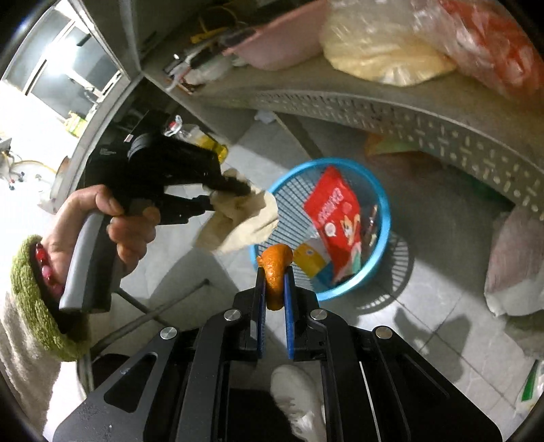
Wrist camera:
Prompt: Which one is less deep in the scene, the surface at (277, 88) or the surface at (406, 91)? Format: JSON
Response: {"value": "surface at (406, 91)"}

Prompt: Less than 0.38 metres from the camera: is that where the surface at (370, 83) is? Format: JSON
Response: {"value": true}

Prompt: what is distance between the surface at (138, 224) and the surface at (277, 88)
(Unit: metres) Format: JSON
Response: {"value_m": 0.321}

Prompt: The surface at (370, 83) to the surface at (428, 106), how far (metres)? Format: JSON
Response: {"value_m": 0.084}

Prompt: Based on this photo, what's the distance between the surface at (417, 78) and the surface at (203, 105) (metres)? Format: JSON
Response: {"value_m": 1.016}

Prompt: depth of the surface at (203, 105) relative to the surface at (428, 106), how much more
(Unit: metres) Format: JSON
Response: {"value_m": 0.751}

Prompt: Quick one: depth of the surface at (138, 224) (metres)? Format: JSON
Response: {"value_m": 0.144}

